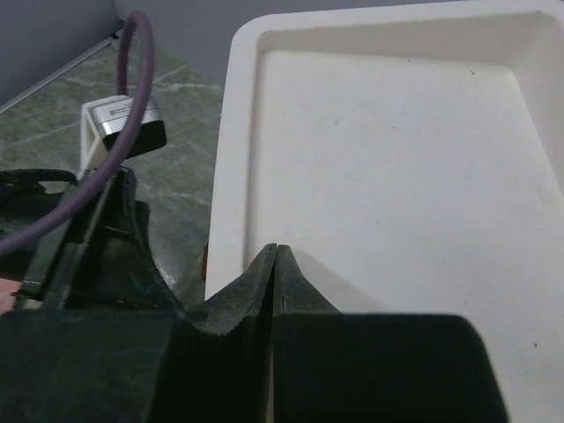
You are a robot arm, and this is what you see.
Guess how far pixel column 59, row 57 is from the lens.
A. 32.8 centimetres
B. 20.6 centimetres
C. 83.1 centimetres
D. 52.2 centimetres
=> D.
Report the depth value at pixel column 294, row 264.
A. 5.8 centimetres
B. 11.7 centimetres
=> B.
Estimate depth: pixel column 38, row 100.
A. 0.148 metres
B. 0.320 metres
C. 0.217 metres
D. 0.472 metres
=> D.
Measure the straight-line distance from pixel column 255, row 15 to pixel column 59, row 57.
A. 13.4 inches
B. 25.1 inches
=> A.
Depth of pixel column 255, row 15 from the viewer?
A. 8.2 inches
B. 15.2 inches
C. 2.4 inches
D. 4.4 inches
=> B.
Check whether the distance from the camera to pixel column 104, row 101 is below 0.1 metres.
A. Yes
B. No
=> B.
